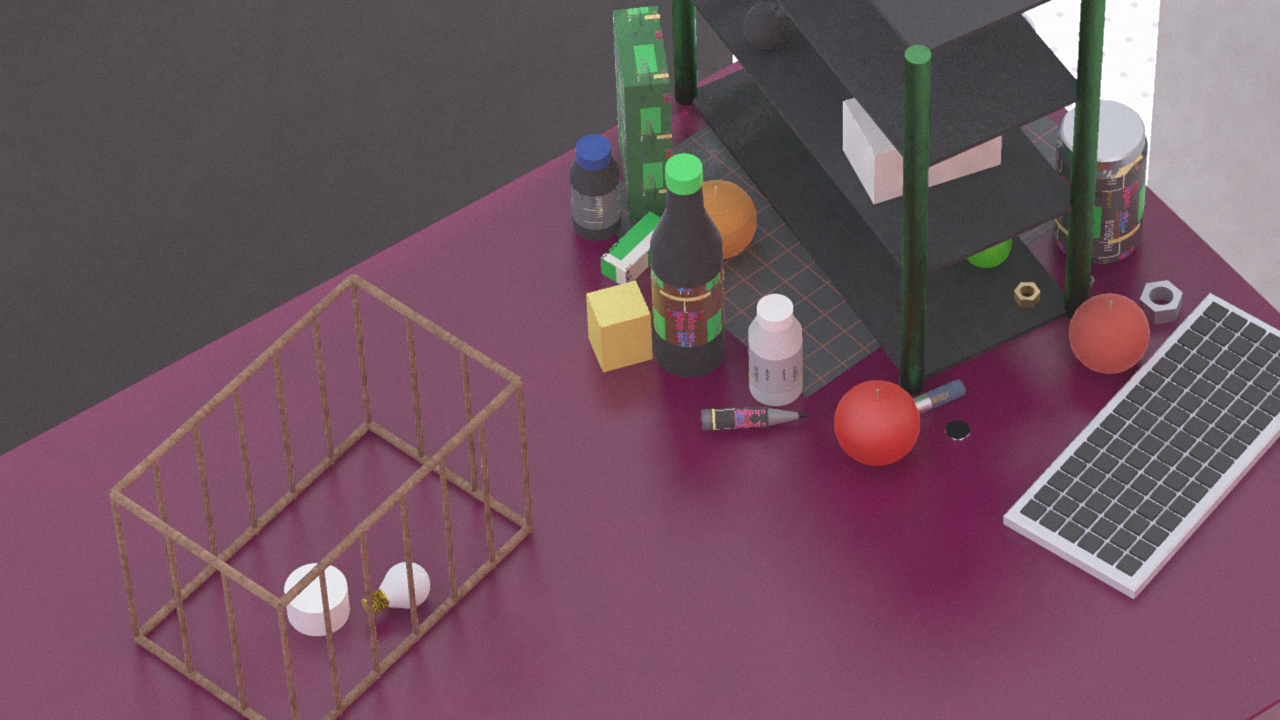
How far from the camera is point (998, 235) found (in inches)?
169.06

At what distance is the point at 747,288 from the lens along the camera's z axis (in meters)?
4.447

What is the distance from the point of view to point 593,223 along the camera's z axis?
4469 mm

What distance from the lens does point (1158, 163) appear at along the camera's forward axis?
5.151 metres

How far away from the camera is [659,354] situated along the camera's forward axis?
172.63 inches

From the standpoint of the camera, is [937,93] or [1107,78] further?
[1107,78]

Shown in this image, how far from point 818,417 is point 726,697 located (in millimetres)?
299

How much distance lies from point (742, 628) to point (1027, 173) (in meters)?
0.460

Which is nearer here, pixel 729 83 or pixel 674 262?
pixel 674 262

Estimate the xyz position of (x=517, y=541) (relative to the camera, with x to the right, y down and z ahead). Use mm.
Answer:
(-101, 149, 4269)

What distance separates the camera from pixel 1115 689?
4.165 m

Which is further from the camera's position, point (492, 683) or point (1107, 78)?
point (1107, 78)

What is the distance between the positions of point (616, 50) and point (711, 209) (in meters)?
0.158

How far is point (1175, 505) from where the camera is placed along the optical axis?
426.2 centimetres

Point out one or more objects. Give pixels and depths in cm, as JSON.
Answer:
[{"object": "box", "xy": [630, 252], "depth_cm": 444.8}, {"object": "cap", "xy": [311, 602], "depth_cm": 420.5}]

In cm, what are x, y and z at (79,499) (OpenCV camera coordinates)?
(-46.6, 11.6, 432.0)

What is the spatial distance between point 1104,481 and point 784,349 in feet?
0.937

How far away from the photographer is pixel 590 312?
4.375 meters
